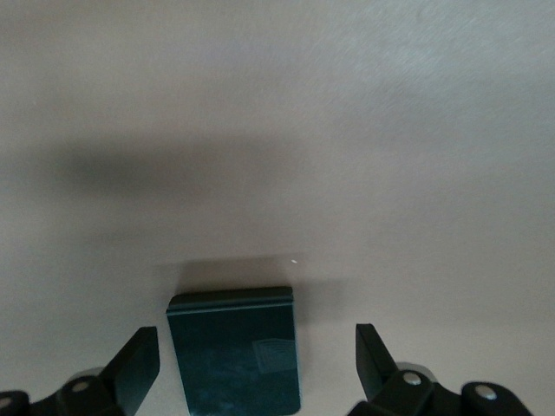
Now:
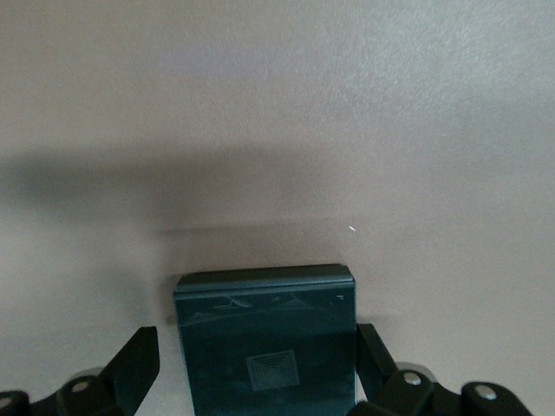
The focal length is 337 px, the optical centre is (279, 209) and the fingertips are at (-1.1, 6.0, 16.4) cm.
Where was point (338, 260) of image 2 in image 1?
[286, 283]
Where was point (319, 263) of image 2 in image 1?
[271, 286]
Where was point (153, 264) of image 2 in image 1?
[151, 286]
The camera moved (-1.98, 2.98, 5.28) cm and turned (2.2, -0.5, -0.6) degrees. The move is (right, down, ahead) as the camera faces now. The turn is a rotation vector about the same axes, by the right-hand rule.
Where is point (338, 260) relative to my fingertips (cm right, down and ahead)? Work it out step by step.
Same point in image 1: (286, 283)
Lens distortion: small
Corrected for the turn = (286, 283) rotated by (-2.2, 0.5, 0.6) degrees = (288, 297)
Disparity in x = 288 - 338 = -50 px
Pixels from centre = 288 - 279 = 9 px
Depth = (focal length × move right - pixels from centre × move ahead) / disparity = (337 × (-1.98) - 9 × 5.28) / (-50) = (-667.26 - 47.52) / (-50) = -714.78 / (-50) = 14.3 cm
Right of the camera = (x - centre x) × depth / focal length = (338 - 279) × 14.3 / 337 = 2.5 cm
Down from the camera = (y - centre y) × depth / focal length = (260 - 209) × 14.3 / 337 = 2.2 cm
From the fingertips = (right, down, depth) - fingertips = (2.5, 2.2, 14.3) - (-1.1, 6.0, 16.4) = (3.6, -3.8, -2.1) cm
Between the fingers? no
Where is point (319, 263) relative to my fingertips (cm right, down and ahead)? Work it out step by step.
Same point in image 1: (271, 286)
Lens distortion: small
Corrected for the turn = (271, 286) rotated by (-2.2, 0.5, 0.6) degrees = (273, 300)
Disparity in x = 273 - 319 = -46 px
Pixels from centre = 273 - 279 = -6 px
Depth = (focal length × move right - pixels from centre × move ahead) / disparity = (337 × (-1.98) - (-6) × 5.28) / (-46) = (-667.26 - (-31.68)) / (-46) = -635.58 / (-46) = 13.8 cm
Right of the camera = (x - centre x) × depth / focal length = (319 - 279) × 13.8 / 337 = 1.6 cm
Down from the camera = (y - centre y) × depth / focal length = (263 - 209) × 13.8 / 337 = 2.2 cm
From the fingertips = (right, down, depth) - fingertips = (1.6, 2.2, 13.8) - (-1.1, 6.0, 16.4) = (2.7, -3.8, -2.6) cm
Between the fingers? no
